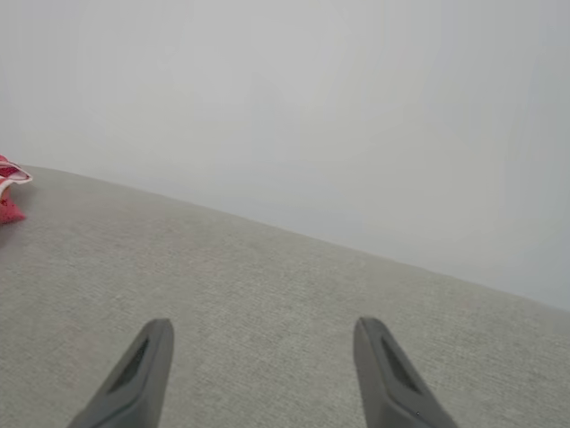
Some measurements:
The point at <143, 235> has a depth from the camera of 359 millimeters.
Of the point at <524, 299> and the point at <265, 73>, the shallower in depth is the point at <524, 299>.
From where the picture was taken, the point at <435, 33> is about 433 millimeters away.
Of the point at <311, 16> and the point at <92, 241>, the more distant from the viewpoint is the point at <311, 16>.
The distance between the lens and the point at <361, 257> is 352 millimeters.
